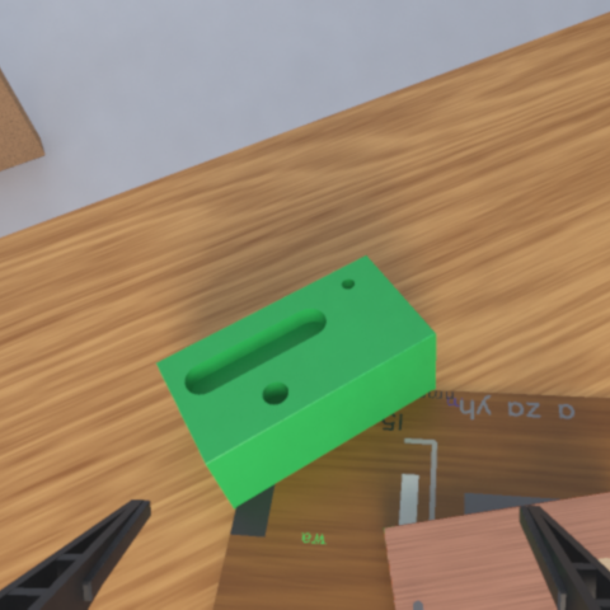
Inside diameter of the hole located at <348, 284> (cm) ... 0.8 centimeters
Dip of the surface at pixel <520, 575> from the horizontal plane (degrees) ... 0 degrees
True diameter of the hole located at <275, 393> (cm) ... 1.4 centimeters
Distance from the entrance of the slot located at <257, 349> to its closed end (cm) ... 1.3 centimeters
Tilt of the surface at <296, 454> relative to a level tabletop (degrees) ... 90 degrees
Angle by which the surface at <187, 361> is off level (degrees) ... 1 degree
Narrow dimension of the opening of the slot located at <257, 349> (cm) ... 2.0 centimeters
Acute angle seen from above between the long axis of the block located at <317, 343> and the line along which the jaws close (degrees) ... 33 degrees
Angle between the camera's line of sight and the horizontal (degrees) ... 50 degrees
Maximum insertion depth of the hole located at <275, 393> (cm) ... 1.4 centimeters
